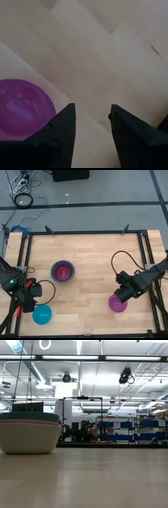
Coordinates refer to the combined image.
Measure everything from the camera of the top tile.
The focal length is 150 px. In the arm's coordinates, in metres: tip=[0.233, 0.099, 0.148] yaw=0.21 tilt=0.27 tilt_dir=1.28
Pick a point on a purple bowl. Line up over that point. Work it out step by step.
Purple bowl: at (12, 109)
Spot straight below the gripper: (71, 83)
Offset right in the image ≈ -0.104 m
Offset up in the image ≈ -0.044 m
Image right, in the arm's axes = (cos(yaw), sin(yaw)) = (cos(0.21), sin(0.21)) = (0.978, 0.208)
Image up, in the arm's axes = (-sin(yaw), cos(yaw)) = (-0.208, 0.978)
Move = offset right × image right + offset up × image up = -0.104 × (0.978, 0.208) + (-0.044) × (-0.208, 0.978) = (-0.093, -0.065) m
Target = tip + move = (0.233, 0.099) + (-0.093, -0.065) = (0.140, 0.034) m
Distance to move = √((-0.093)² + (-0.065)²) = 0.113 m
Lined up before moving (within 0.02 m)? 0.113 ≥ 0.02, so no
